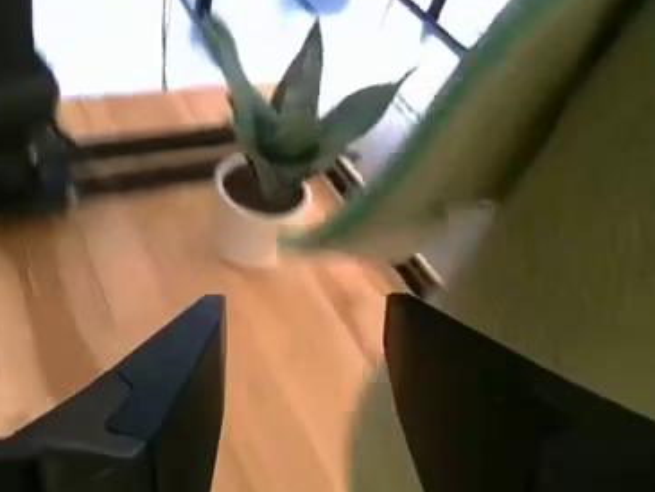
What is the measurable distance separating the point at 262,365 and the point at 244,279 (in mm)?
99

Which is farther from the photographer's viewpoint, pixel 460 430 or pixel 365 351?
pixel 365 351

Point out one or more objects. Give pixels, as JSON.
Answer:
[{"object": "towel", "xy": [645, 202]}]

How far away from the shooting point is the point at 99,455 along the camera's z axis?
0.04m

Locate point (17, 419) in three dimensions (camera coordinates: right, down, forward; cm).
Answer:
(-23.7, 13.3, 42.3)

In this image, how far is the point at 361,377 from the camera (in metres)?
0.55

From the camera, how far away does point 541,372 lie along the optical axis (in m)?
0.08

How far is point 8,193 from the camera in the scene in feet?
1.75

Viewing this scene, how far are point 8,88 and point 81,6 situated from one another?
2115 mm

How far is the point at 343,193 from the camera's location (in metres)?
0.72

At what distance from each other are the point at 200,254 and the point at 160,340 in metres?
0.52

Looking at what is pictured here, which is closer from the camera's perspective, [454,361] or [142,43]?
[454,361]

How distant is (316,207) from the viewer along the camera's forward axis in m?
0.69

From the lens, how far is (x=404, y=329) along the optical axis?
0.317 ft

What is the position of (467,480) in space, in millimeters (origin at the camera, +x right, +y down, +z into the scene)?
(18, 30, 78)

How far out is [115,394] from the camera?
0.215 ft

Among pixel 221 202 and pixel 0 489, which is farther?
pixel 221 202
